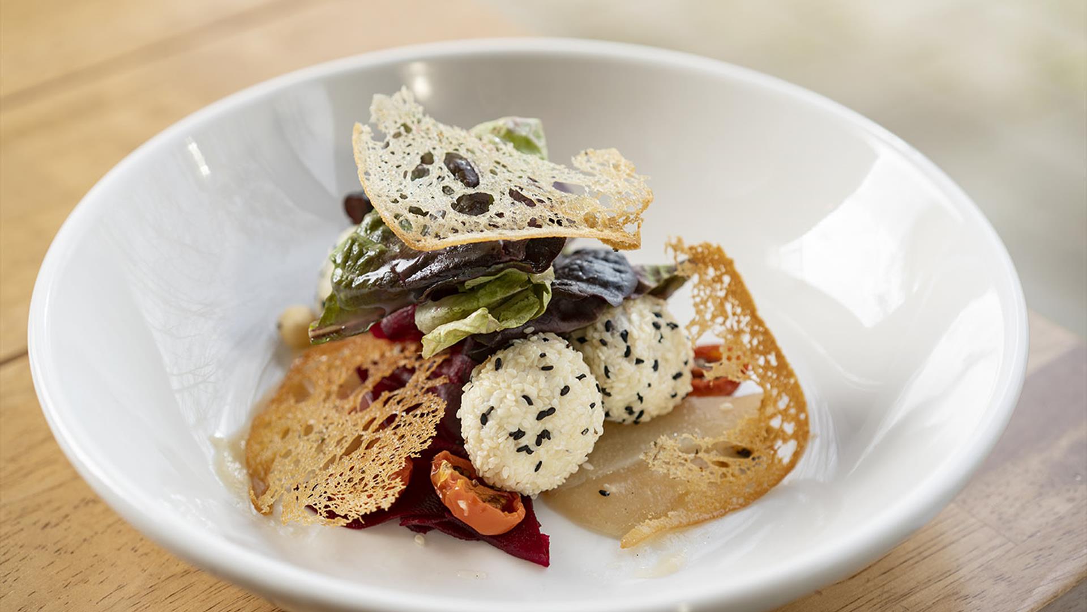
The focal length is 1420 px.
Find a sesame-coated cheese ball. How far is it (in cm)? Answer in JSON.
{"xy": [530, 415], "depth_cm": 32.8}
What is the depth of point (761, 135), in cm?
41.5
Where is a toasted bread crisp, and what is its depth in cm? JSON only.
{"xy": [756, 434], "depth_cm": 35.2}
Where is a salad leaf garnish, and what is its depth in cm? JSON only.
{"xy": [410, 275], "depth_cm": 33.8}
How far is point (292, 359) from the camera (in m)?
0.394
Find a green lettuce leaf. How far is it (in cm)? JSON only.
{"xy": [484, 307], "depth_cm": 33.2}
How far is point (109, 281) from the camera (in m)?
0.352
